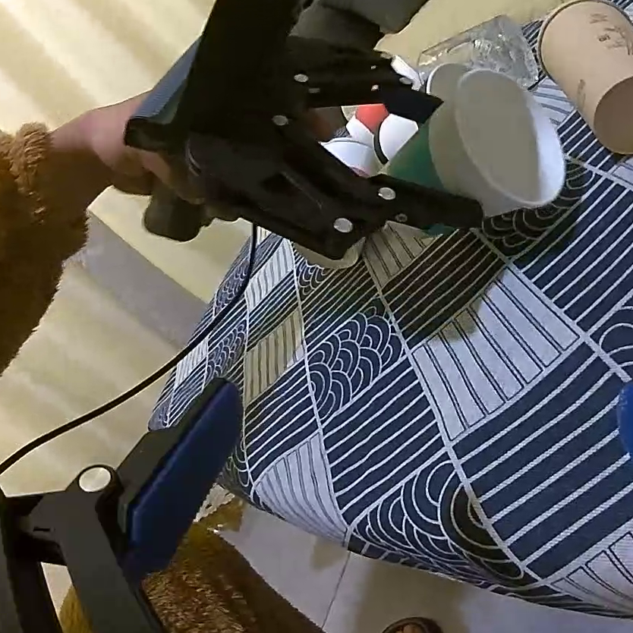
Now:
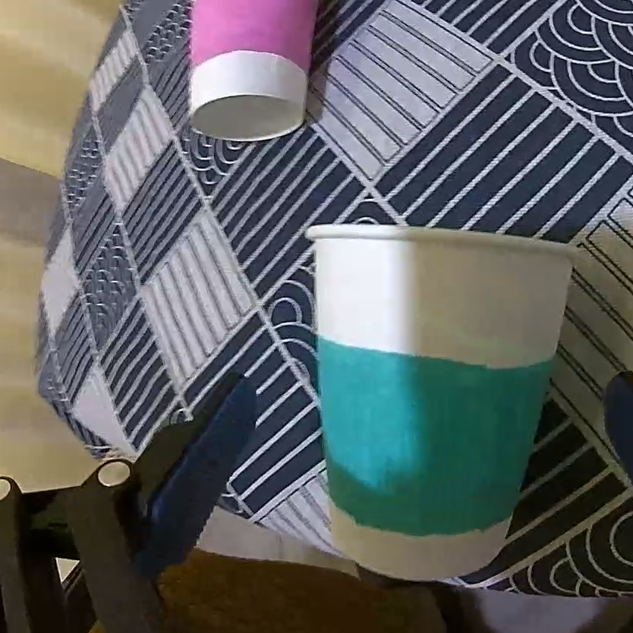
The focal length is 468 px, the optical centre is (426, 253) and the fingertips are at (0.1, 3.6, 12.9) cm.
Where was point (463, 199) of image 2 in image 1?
[417, 293]
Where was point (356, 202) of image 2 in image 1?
[371, 298]
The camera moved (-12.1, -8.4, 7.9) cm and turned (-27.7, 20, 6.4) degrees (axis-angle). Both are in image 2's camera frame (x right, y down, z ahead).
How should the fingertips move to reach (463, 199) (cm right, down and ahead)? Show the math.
Match in image 1: (417, 293)
Lens distortion: small
Corrected for the turn = (417, 293) rotated by (27.7, -20, -6.4) degrees = (225, 59)
Shift in x = 225 - 463 = -238 px
Pixels from centre = 225 - 426 = -201 px
Depth = (focal length * move right - pixels from centre * move ahead) / shift = (468 * (-12.1) - (-201) * 7.9) / (-238) = (-5662.8 - (-1587.9)) / (-238) = -4074.9 / (-238) = 17.1 cm
Right of the camera = (x - centre x) * depth / focal length = (463 - 426) * 17.1 / 468 = 1.4 cm
Down from the camera = (y - centre y) * depth / focal length = (199 - 253) * 17.1 / 468 = -2.0 cm
Offset = (right, down, depth) - fingertips = (1.4, -2.0, 17.1) - (0.1, 3.6, 12.9) = (1.3, -5.6, 4.2) cm
Would the fingertips close on that exact spot? no
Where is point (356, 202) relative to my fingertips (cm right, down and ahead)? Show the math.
Match in image 1: (371, 298)
Lens distortion: small
Corrected for the turn = (371, 298) rotated by (27.7, -20, -6.4) degrees = (168, 69)
Shift in x = 168 - 356 = -188 px
Pixels from centre = 168 - 426 = -258 px
Depth = (focal length * move right - pixels from centre * move ahead) / shift = (468 * (-12.1) - (-258) * 7.9) / (-188) = (-5662.8 - (-2038.2)) / (-188) = -3624.6 / (-188) = 19.3 cm
Right of the camera = (x - centre x) * depth / focal length = (356 - 426) * 19.3 / 468 = -2.9 cm
Down from the camera = (y - centre y) * depth / focal length = (202 - 253) * 19.3 / 468 = -2.1 cm
Offset = (right, down, depth) - fingertips = (-2.9, -2.1, 19.3) - (0.1, 3.6, 12.9) = (-3.0, -5.7, 6.4) cm
Would the fingertips close on that exact spot? no
